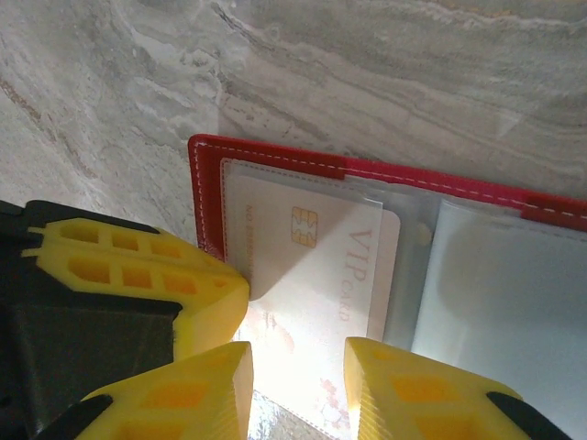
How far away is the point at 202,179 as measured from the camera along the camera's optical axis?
0.127 m

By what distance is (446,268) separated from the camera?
0.088 m

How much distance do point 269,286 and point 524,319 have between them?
7.3cm

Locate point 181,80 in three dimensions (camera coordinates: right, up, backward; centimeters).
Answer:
(-4.0, 5.0, -12.7)

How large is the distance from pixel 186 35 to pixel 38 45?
10.8 centimetres

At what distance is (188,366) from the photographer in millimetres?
75

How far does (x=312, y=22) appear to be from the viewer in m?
0.093

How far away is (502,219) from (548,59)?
3.3cm

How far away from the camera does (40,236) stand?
0.093 m

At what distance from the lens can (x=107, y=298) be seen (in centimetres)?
8.3

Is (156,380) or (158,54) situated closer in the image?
(156,380)

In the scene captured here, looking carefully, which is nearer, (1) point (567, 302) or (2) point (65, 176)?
(1) point (567, 302)

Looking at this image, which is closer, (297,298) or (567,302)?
(567,302)

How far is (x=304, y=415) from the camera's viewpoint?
5.22 inches

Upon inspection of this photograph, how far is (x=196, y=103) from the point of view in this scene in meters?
0.126

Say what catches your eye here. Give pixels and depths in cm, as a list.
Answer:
- pale credit card (316, 261): 10.6 cm

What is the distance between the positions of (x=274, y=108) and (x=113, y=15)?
0.273ft

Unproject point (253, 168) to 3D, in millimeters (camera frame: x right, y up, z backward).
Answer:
(-13, 16, -112)
